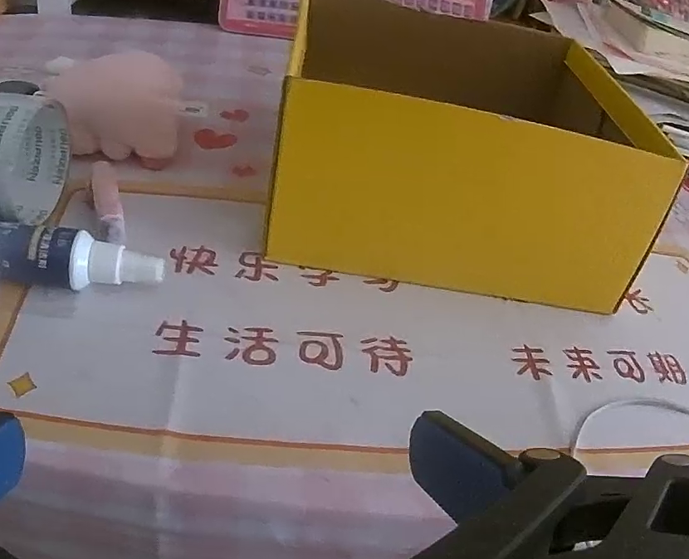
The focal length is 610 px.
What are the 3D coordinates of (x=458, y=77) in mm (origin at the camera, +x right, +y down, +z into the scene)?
(103, -170, 506)

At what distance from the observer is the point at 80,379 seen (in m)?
0.275

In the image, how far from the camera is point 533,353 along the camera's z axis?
0.355 metres

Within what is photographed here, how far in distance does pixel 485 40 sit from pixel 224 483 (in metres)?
0.404

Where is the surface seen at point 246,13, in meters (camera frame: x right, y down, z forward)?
(-0.103, -0.308, 0.664)

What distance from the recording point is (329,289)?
1.182 ft

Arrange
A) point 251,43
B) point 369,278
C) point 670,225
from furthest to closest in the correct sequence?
1. point 251,43
2. point 670,225
3. point 369,278

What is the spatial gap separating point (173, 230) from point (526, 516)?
0.332m

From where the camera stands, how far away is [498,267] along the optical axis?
369 mm

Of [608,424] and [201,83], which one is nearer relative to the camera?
[608,424]

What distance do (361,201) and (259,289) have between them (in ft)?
0.250

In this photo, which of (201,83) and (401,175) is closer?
(401,175)

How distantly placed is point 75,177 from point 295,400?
234 mm

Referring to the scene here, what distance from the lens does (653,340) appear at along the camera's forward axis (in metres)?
0.388

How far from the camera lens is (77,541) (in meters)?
0.254

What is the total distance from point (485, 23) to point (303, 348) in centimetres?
32.1

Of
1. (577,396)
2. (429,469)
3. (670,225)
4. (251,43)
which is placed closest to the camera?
(429,469)

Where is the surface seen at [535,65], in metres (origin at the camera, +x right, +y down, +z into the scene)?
(0.171, -0.179, 0.496)

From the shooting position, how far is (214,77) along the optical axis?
0.563 m

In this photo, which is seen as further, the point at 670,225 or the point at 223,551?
the point at 670,225

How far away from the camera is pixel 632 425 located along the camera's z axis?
0.326m

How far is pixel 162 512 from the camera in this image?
24.8cm

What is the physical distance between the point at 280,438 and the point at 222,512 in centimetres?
4.5
